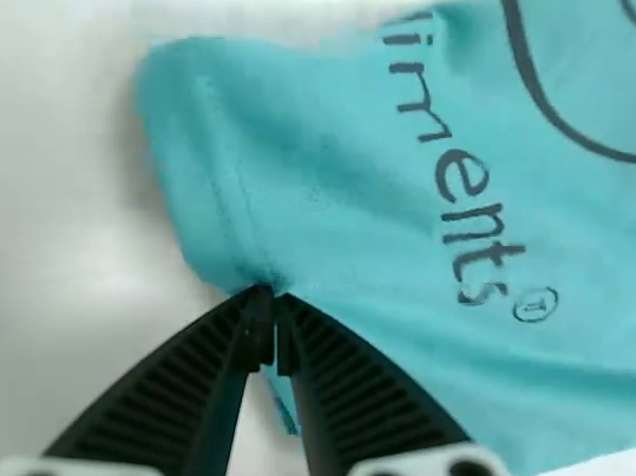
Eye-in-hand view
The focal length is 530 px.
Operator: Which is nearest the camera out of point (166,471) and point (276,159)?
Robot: Point (166,471).
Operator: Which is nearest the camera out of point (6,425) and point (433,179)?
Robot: Point (433,179).
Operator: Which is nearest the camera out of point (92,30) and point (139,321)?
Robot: Point (92,30).
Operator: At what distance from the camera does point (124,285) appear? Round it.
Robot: 16 cm.
